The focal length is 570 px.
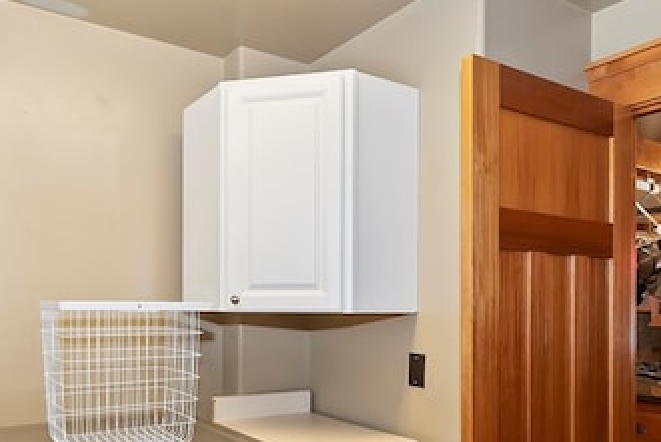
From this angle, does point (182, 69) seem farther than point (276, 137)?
Yes

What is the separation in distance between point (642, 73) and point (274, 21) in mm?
1249

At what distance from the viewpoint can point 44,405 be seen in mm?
1849

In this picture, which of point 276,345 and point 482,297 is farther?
point 276,345

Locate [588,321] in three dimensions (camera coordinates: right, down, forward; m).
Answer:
(0.81, 0.33, 1.98)

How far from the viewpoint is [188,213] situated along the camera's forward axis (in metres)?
2.08

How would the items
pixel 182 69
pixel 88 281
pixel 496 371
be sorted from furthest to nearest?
pixel 182 69 > pixel 88 281 > pixel 496 371

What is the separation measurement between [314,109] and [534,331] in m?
0.96

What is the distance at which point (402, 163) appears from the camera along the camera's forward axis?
199 centimetres

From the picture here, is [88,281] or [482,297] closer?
[482,297]

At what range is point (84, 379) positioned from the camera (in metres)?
1.89

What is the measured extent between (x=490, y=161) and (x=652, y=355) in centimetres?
554

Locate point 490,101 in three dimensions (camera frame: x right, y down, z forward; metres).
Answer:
(0.43, -0.33, 1.77)

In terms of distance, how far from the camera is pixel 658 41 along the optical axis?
82.3 inches

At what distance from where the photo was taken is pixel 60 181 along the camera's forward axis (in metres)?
1.98

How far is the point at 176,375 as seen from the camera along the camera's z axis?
2104 millimetres

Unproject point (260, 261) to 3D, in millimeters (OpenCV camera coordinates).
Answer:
(-236, 134, 1848)

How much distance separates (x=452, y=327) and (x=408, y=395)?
1.04 feet

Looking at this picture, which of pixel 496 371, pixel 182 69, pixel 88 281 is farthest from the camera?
pixel 182 69

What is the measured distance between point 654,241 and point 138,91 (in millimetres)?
2852

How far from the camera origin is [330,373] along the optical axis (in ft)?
7.65

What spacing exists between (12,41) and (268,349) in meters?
1.52

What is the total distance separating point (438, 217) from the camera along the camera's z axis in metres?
1.93
